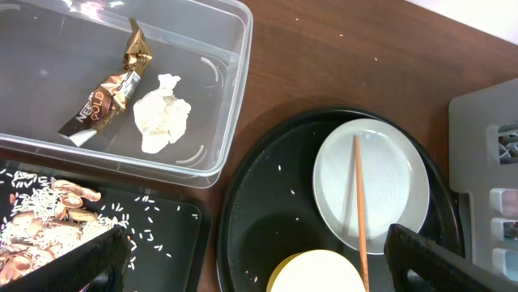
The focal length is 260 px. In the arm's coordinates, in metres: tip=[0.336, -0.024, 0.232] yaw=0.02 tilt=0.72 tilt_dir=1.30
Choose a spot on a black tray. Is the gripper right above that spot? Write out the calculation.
Black tray: pixel (263, 234)
Spot straight below the gripper: (210, 217)
Error right in the image ≈ 0.069 m
Error up in the image ≈ -0.022 m
Image right, in the arm's axes = (cos(yaw), sin(yaw)) = (cos(0.02), sin(0.02)) = (1.000, 0.020)
Image up, in the arm's axes = (-sin(yaw), cos(yaw)) = (-0.020, 1.000)
Move = error right · image right + error up · image up = 0.069 · (1.000, 0.020) + (-0.022) · (-0.020, 1.000) = (0.069, -0.021) m
New position = tip + move = (0.336, -0.024) + (0.069, -0.021) = (0.405, -0.045) m
Distance to move = √(0.069² + (-0.021)²) = 0.072 m
Lined up (within 0.02 m)? 0.072 ≥ 0.02, so no
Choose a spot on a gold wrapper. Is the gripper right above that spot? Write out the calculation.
Gold wrapper: pixel (108, 97)
Spot straight below the gripper: (210, 217)
Error right in the image ≈ -0.120 m
Error up in the image ≈ 0.129 m
Image right, in the arm's axes = (cos(yaw), sin(yaw)) = (cos(0.02), sin(0.02)) = (1.000, 0.020)
Image up, in the arm's axes = (-sin(yaw), cos(yaw)) = (-0.020, 1.000)
Move = error right · image right + error up · image up = -0.120 · (1.000, 0.020) + 0.129 · (-0.020, 1.000) = (-0.123, 0.127) m
New position = tip + move = (0.336, -0.024) + (-0.123, 0.127) = (0.213, 0.103) m
Distance to move = √((-0.123)² + 0.127²) = 0.177 m
Lined up (within 0.02 m)? 0.177 ≥ 0.02, so no
